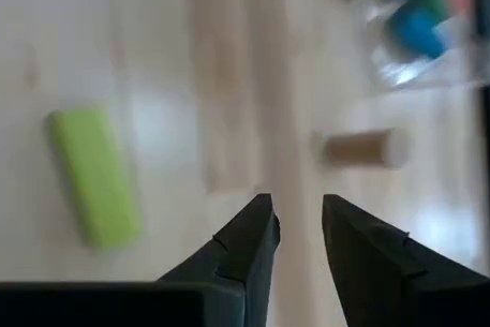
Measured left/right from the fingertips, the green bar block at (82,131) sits 4.2 inches left.
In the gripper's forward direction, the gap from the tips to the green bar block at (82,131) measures 2.9 inches.
